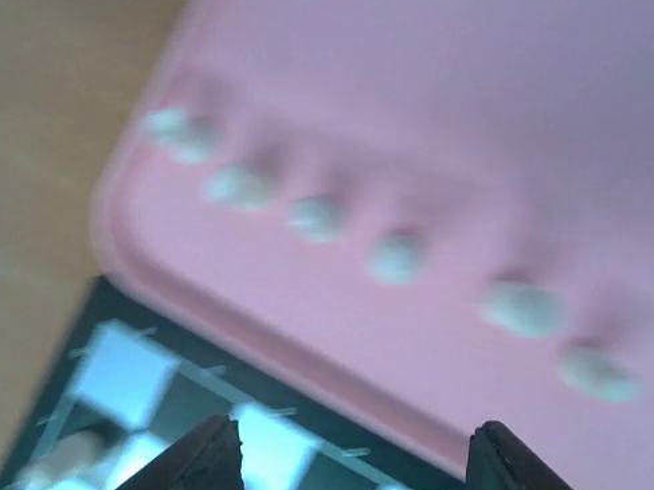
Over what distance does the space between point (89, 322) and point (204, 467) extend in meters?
0.160

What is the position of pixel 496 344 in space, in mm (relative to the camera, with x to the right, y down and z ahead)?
(67, 39, 203)

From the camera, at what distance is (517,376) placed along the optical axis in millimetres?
201

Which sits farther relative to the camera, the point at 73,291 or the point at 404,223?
the point at 73,291

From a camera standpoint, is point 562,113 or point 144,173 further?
point 144,173

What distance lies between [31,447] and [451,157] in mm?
207

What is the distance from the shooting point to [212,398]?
0.673ft

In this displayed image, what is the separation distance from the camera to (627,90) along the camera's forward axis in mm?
199

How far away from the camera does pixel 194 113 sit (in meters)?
0.225

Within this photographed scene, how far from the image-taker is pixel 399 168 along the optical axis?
0.211m

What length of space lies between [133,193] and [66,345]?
0.220ft

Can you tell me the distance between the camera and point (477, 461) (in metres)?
0.089

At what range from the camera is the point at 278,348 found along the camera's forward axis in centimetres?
21.1

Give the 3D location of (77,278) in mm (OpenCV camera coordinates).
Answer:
(-108, 15, 233)

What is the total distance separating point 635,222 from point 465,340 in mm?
80

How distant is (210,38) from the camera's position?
0.733 feet

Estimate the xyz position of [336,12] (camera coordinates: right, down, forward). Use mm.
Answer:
(4, -95, 218)

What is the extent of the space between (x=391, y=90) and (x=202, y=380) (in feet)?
0.451

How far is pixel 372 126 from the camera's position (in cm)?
21.3

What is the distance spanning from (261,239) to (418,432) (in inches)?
3.90

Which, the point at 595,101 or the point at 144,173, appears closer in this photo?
the point at 595,101
